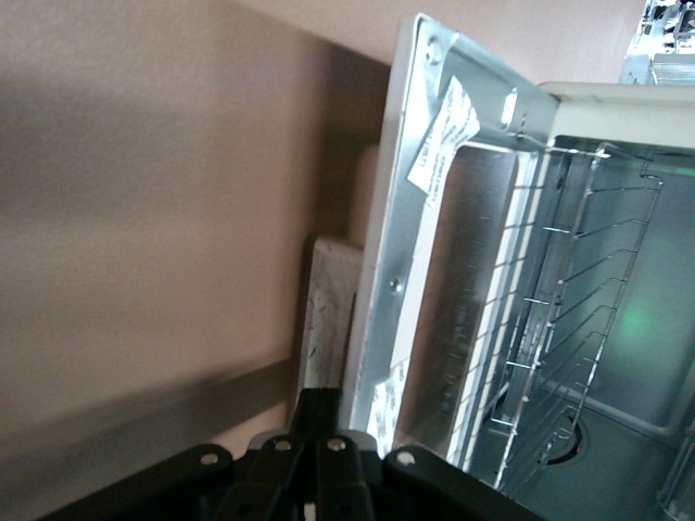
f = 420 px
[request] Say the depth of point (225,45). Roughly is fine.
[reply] 12 centimeters.
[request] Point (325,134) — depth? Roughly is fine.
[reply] 16 centimeters.
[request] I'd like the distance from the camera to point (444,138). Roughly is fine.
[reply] 14 centimeters.
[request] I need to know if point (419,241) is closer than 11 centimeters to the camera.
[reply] No.
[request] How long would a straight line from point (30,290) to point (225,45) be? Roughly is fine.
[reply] 8 centimeters.
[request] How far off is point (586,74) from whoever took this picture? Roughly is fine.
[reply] 43 centimeters.
